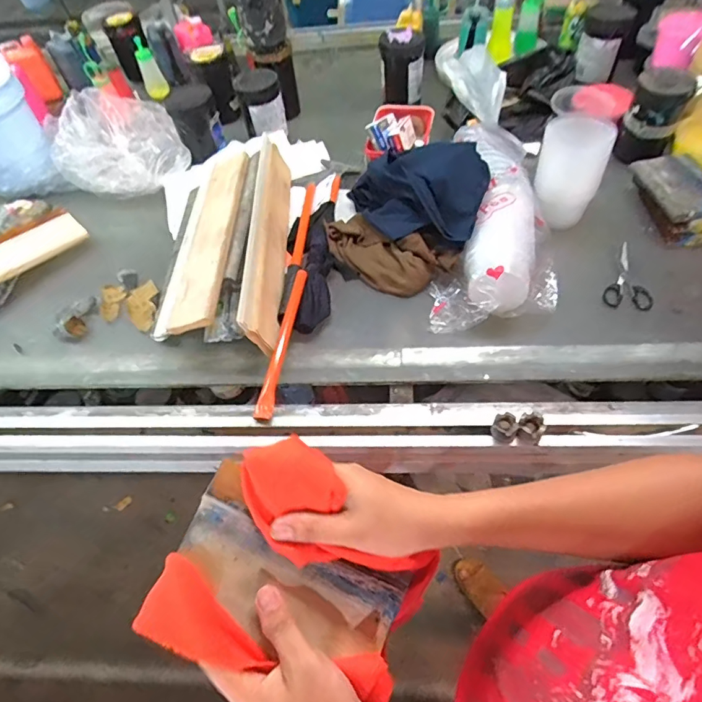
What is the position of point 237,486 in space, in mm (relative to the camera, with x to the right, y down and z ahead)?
(-94, 113, 391)

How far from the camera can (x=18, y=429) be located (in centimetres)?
74.7

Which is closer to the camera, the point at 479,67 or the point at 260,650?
the point at 260,650

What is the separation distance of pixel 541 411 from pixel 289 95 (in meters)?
0.926

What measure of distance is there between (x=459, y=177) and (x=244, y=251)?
0.408 meters

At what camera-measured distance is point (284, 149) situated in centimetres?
110.1

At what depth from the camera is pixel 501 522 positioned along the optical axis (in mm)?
366

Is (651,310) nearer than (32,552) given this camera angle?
Yes

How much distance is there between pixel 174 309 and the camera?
2.627 ft

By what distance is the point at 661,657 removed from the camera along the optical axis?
26.4 centimetres

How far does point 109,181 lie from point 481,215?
809mm

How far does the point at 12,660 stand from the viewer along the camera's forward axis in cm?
125.1

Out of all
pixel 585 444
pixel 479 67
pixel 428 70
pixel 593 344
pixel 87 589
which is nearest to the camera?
pixel 585 444

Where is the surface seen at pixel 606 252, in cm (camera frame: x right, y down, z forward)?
(47.5, -18.3, 87.3)

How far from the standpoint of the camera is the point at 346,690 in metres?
0.339

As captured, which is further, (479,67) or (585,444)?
(479,67)

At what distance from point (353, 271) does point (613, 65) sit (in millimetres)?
841

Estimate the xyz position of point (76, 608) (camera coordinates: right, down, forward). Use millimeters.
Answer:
(-769, 722, 1316)

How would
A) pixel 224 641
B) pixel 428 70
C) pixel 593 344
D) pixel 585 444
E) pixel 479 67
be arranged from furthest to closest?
pixel 428 70
pixel 479 67
pixel 593 344
pixel 585 444
pixel 224 641

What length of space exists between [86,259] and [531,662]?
1.043 m

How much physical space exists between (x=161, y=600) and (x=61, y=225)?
3.015 feet

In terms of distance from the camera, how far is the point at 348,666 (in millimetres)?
356

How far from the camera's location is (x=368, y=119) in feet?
3.672
